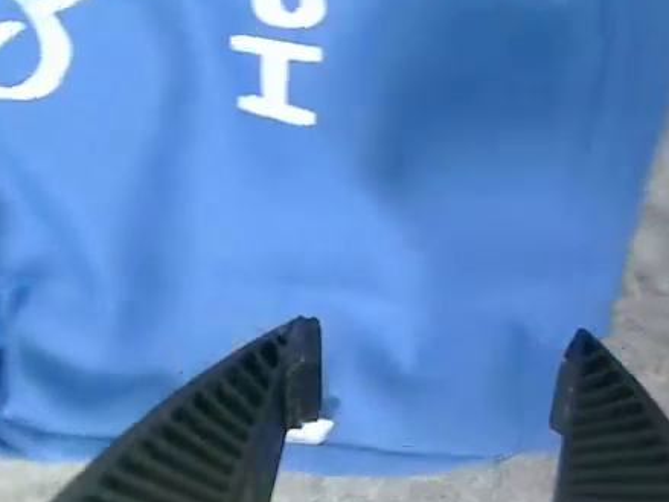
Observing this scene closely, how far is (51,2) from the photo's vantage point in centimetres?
16.6

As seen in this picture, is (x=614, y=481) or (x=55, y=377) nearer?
(x=614, y=481)

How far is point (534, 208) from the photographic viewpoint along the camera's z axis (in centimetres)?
17.0

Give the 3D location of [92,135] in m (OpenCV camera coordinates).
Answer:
(-0.060, -0.029, 0.172)

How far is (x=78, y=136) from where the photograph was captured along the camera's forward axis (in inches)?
6.81

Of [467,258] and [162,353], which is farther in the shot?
[162,353]

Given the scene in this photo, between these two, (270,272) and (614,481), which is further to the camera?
(270,272)

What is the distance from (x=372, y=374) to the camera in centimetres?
19.4

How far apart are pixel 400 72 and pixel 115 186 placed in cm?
7.6

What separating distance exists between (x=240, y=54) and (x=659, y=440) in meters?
0.12

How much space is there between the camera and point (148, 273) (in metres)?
0.19

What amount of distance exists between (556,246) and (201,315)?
9.8cm

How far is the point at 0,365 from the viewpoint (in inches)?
8.16

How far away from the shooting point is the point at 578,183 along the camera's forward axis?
167 millimetres

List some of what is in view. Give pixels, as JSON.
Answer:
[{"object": "small white tag", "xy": [310, 432]}]

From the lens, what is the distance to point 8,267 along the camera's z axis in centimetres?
19.4

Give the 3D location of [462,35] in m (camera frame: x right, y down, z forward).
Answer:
(0.029, -0.048, 0.151)
